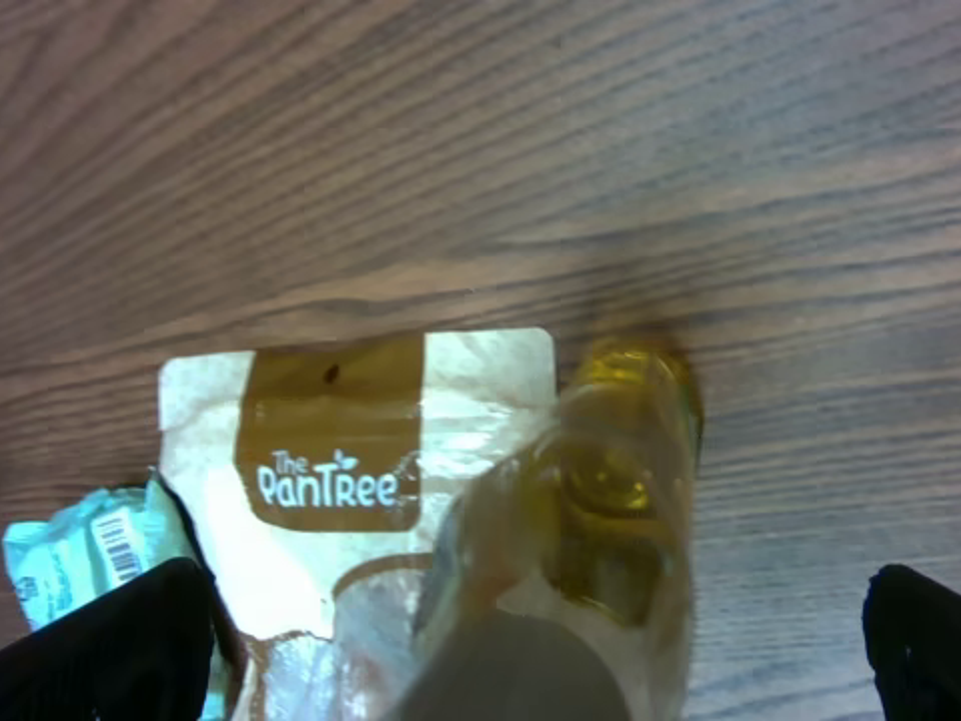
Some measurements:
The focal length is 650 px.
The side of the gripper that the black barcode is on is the left.
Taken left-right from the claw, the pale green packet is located 18.1 cm to the left.
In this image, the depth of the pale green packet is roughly 24.3 cm.
